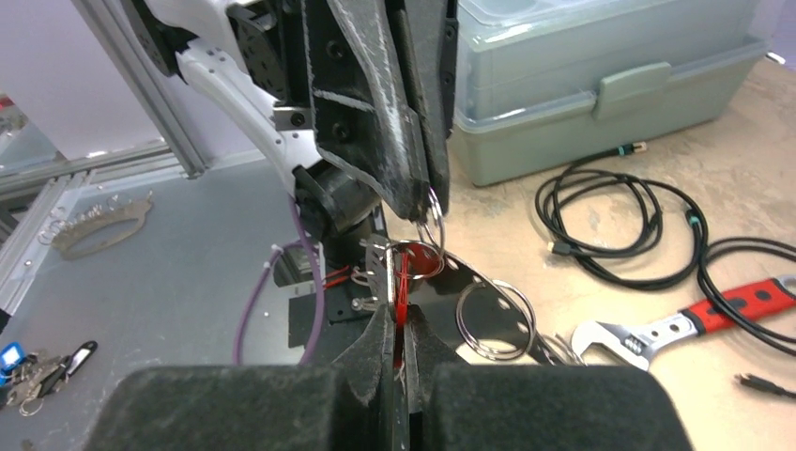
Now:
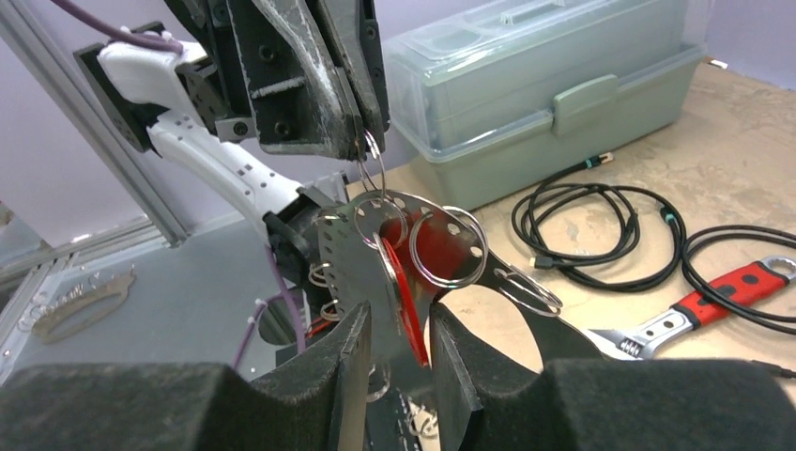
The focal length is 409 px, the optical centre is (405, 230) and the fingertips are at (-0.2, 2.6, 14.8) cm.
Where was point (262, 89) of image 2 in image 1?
[326, 93]
